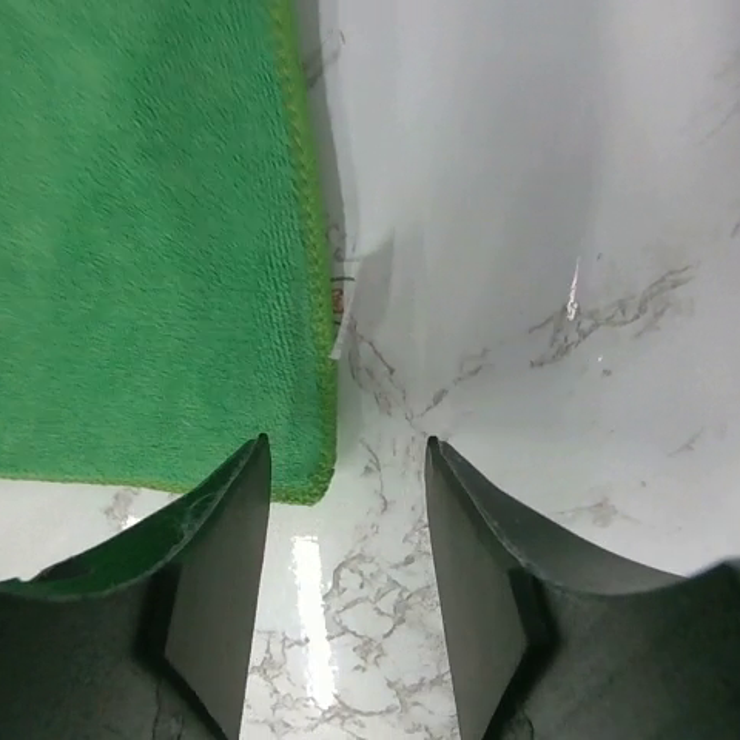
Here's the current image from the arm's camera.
### Left or right of the claw is the green towel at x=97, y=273?
a) left
b) right
a

### Would the gripper still be short of the green towel after advancing 9 cm in the direction it points?
a) Yes
b) No
b

